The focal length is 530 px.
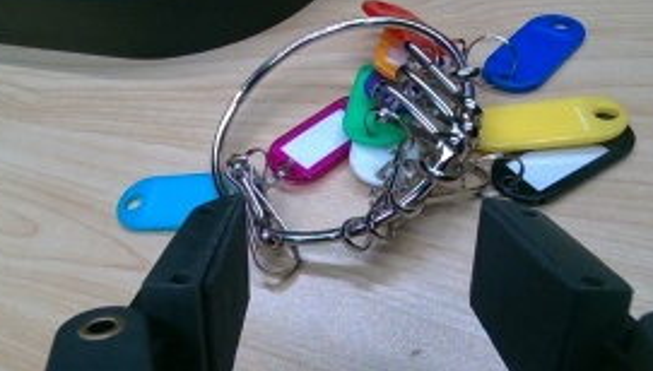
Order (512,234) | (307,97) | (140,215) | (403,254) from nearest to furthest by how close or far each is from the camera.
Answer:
(512,234)
(403,254)
(140,215)
(307,97)

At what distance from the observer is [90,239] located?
171 millimetres

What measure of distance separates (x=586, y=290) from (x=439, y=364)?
0.063 meters

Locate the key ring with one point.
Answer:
(389, 133)

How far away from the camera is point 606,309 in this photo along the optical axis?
0.233ft

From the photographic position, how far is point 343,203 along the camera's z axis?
0.535 feet

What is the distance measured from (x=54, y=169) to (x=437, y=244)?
145 mm

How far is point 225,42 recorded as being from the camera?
0.766 feet

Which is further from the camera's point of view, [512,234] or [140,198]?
[140,198]

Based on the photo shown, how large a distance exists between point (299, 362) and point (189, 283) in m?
0.073

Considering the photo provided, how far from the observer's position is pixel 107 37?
235 millimetres

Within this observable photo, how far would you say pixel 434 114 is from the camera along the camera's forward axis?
154 millimetres

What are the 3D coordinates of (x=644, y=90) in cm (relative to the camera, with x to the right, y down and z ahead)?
(10.5, -3.1, 17.5)

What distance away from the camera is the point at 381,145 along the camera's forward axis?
0.539 ft

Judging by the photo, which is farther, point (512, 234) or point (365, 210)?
point (365, 210)

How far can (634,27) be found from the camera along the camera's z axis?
0.648 feet

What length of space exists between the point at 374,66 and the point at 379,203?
5.7 centimetres

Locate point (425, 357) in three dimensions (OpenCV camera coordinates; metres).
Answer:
(0.024, 0.043, 0.127)
